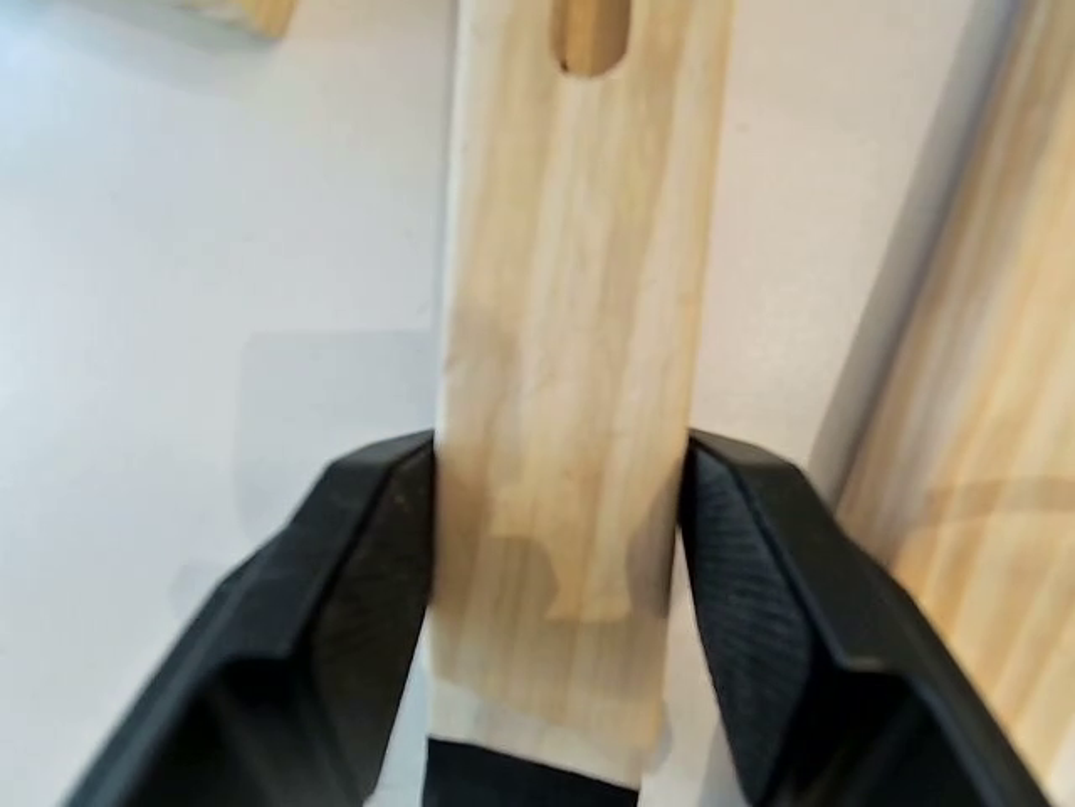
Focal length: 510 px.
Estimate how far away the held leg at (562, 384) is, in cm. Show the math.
True size ≈ 3.9 cm
Edges: (443, 373), (691, 397)
Size in the image = √((691 - 443)² + (397 - 373)²) = 249 px
Distance = focal length · true size / size in the image = 510 · 3.9 / 249 = 8.0 cm
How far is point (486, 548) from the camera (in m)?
0.086
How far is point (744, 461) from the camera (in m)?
0.072
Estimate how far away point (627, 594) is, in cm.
8.5
